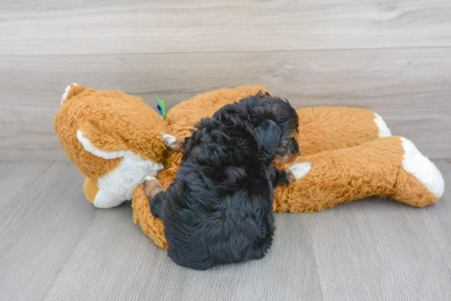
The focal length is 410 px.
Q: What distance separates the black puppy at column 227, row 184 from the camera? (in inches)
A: ~20.7in
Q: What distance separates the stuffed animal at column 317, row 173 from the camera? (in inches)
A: ~24.7in
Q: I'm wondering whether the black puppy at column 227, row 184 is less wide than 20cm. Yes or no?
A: yes
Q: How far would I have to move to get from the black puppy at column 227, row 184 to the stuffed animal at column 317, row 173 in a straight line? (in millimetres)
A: ~173mm
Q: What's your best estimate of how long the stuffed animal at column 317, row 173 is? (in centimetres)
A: ~59.3cm
